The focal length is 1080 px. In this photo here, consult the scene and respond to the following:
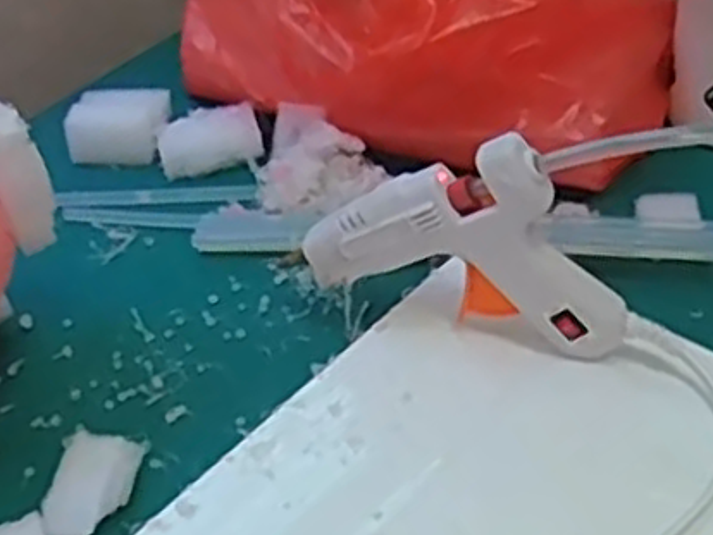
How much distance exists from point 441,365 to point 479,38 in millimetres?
171

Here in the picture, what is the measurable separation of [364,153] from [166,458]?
0.670 ft

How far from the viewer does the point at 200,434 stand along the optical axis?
480 mm

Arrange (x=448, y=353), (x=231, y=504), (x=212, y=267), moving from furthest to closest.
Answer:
1. (x=212, y=267)
2. (x=448, y=353)
3. (x=231, y=504)

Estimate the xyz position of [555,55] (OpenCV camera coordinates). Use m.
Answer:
(0.102, -0.109, 0.556)

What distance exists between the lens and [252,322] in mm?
535

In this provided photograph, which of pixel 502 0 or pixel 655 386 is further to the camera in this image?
pixel 502 0

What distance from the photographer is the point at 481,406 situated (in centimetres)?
47.4

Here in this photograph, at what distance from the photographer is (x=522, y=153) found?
17.19 inches

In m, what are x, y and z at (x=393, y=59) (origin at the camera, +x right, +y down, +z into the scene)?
(0.018, -0.103, 0.532)

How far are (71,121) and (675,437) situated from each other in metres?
0.38

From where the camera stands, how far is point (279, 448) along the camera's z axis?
46.0cm

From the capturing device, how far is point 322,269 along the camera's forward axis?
1.633 ft

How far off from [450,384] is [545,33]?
0.19 metres

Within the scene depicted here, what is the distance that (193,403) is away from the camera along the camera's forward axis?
0.50 metres

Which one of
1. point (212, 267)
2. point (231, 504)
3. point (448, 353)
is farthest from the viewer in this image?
point (212, 267)

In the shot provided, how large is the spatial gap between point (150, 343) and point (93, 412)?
0.05m

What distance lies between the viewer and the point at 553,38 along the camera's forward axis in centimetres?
55.1

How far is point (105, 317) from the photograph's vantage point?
0.54 metres

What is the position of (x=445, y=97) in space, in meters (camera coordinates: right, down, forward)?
(0.047, -0.090, 0.567)

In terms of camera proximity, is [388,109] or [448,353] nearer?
[448,353]

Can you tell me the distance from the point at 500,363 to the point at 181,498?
0.15 metres
